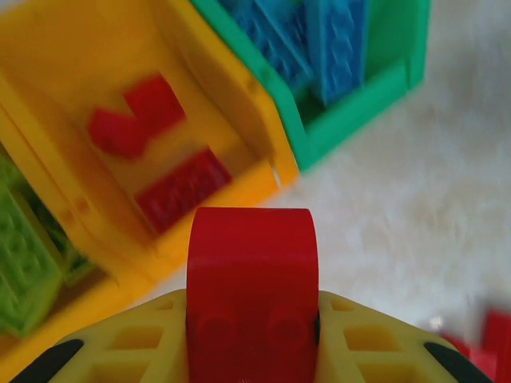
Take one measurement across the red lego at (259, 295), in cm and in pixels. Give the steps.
Actual span: about 3.1 cm
Edge pixels: (187, 295), (318, 295)
Span in pixels = 318 - 187 = 131 px
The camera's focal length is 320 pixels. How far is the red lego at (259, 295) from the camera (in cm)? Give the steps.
Depth = focal length * actual span / span in pixels = 320 * 3.1 / 131 = 7.6 cm
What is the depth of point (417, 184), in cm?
25.5
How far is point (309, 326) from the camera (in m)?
0.07
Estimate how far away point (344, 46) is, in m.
0.20
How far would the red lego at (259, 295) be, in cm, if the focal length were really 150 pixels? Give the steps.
Depth = focal length * actual span / span in pixels = 150 * 3.1 / 131 = 3.5 cm
